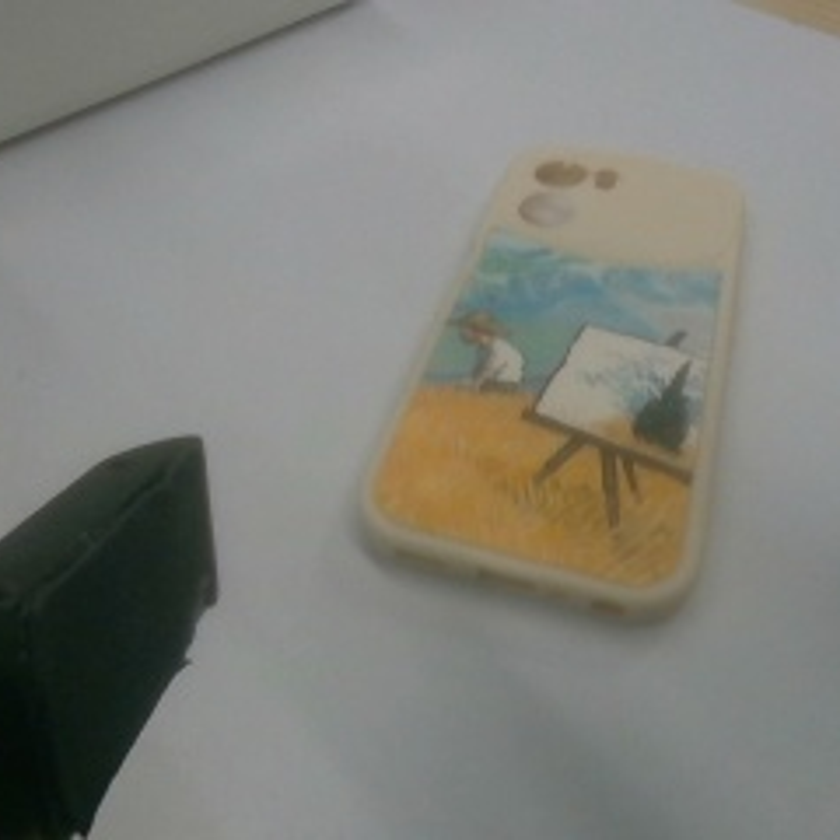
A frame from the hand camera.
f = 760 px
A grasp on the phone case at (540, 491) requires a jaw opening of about 78 mm.
